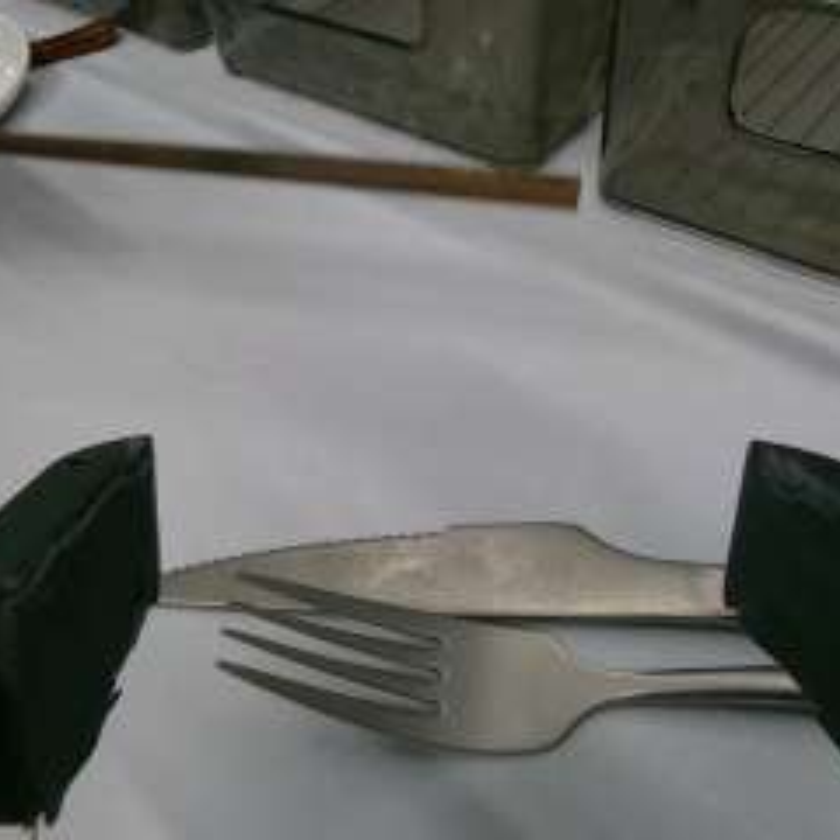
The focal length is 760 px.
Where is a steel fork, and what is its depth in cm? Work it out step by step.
Pixel: (498, 691)
Edges: (501, 749), (522, 632)
Size in the image = sqrt((522 - 501)**2 + (749 - 632)**2) = 119 px
Real size ~ 2.1 cm
Distance from the camera = focal length * real size / size in the image = 760 * 2.1 / 119 = 13.4 cm
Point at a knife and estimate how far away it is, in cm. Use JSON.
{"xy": [509, 568], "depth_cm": 14.8}
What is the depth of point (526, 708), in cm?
13.0
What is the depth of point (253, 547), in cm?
16.0
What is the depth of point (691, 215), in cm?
19.9
